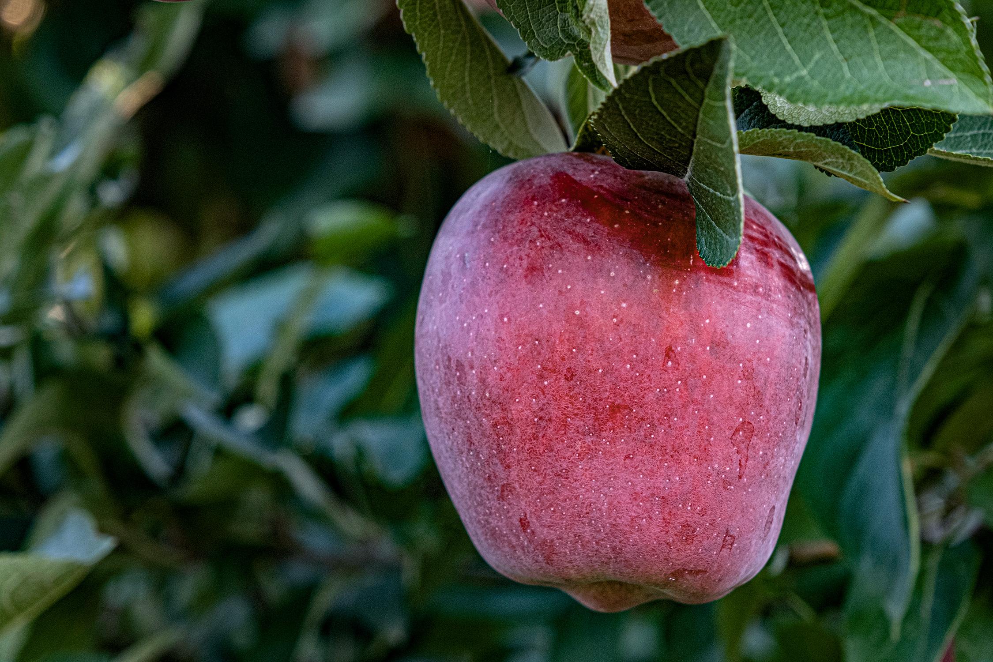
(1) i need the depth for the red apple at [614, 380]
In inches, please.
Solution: Seen from the camera, the red apple at [614, 380] lies at a depth of 10.2 inches.
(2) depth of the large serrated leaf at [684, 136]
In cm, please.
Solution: Along the camera's viewing axis, the large serrated leaf at [684, 136] is 24.7 centimeters out.
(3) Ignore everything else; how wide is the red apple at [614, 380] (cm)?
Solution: The width of the red apple at [614, 380] is 7.9 centimeters.
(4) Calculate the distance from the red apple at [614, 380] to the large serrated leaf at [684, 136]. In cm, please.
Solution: The segment joining the red apple at [614, 380] and the large serrated leaf at [684, 136] has a length of 4.7 centimeters.
